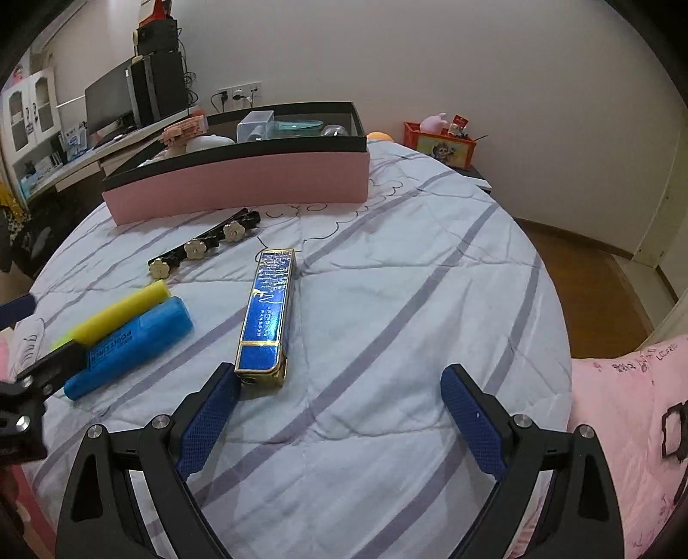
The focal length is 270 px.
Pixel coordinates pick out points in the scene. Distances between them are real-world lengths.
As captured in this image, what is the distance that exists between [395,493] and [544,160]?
1876 millimetres

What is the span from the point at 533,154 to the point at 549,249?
2.129ft

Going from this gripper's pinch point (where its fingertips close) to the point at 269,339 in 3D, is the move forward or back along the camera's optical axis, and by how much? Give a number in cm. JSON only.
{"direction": "back", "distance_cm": 1.8}

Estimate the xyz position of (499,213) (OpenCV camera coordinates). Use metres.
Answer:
(0.153, -0.077, 0.211)

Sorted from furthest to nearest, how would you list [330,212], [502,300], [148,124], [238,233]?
[148,124], [330,212], [238,233], [502,300]

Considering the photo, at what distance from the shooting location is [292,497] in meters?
0.076

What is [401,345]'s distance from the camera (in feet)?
0.396

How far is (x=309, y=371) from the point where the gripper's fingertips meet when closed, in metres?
0.021

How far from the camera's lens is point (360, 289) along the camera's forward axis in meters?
0.145

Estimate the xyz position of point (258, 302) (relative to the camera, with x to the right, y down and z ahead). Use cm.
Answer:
(-3.9, 0.4, 12.5)

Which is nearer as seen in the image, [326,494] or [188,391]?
[326,494]

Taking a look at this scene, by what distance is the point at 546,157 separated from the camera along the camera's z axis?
1.100 m

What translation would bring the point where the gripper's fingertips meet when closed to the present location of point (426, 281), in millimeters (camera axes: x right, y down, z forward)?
(50, -44, 20)

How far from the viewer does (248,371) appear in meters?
0.101

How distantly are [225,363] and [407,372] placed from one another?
7.9 cm

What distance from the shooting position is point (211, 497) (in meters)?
0.072

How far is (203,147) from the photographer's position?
217 mm

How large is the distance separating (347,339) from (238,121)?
399 millimetres

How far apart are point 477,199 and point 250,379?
0.251 meters

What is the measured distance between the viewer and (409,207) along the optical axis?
0.206 m

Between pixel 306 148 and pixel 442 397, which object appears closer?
pixel 442 397

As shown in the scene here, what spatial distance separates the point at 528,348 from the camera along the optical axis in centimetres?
11.6

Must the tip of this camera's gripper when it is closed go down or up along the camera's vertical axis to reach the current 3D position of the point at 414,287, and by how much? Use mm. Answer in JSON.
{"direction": "up", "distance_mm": 41}

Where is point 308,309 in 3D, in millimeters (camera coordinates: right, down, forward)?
(-16, 8, 137)

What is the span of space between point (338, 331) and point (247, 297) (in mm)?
56

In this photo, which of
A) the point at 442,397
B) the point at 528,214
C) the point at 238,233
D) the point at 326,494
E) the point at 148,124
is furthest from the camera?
the point at 528,214

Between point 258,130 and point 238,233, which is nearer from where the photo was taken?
point 238,233
